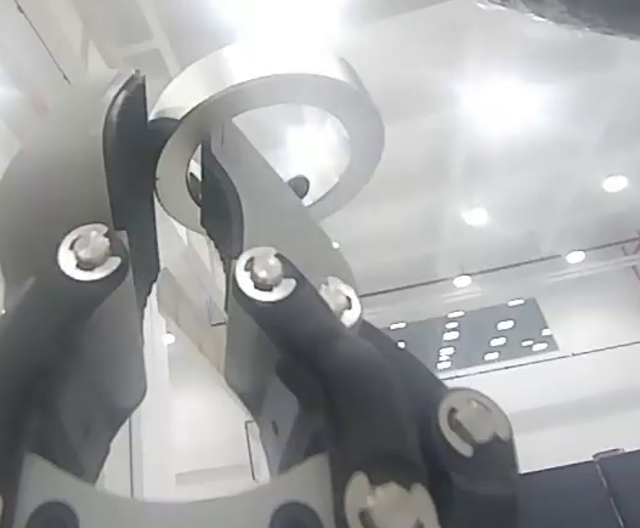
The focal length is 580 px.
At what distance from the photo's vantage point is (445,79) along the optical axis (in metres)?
5.51

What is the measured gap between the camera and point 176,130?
4.69 inches

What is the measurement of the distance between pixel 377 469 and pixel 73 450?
4.2 centimetres

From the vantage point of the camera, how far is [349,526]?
0.224ft

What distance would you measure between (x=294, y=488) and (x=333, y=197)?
92 mm

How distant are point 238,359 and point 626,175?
25.234 feet

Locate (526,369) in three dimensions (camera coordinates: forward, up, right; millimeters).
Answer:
(7021, -1048, 2100)

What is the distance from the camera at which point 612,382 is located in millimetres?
6769

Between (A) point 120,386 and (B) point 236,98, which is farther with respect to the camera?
(B) point 236,98

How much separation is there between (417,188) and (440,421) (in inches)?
262.25

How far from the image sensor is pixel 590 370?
6.94 m

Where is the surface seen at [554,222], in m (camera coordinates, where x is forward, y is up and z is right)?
(7.491, 0.515, 2.671)

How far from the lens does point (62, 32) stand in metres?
4.15

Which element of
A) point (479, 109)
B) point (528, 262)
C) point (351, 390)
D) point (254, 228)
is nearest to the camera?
point (351, 390)

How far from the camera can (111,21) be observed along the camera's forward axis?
4.72 metres

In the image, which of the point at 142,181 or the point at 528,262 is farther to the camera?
the point at 528,262

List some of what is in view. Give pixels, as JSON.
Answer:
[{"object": "metal ring", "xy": [279, 86]}]

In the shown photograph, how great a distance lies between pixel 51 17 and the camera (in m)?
4.01
